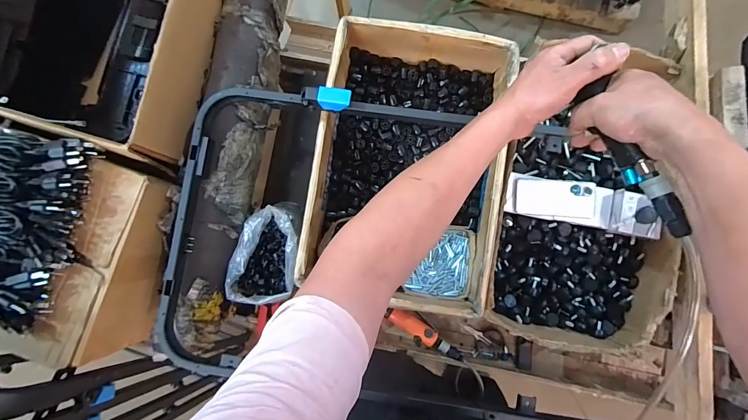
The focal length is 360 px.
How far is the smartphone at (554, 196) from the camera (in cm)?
74.3
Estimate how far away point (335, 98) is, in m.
0.588
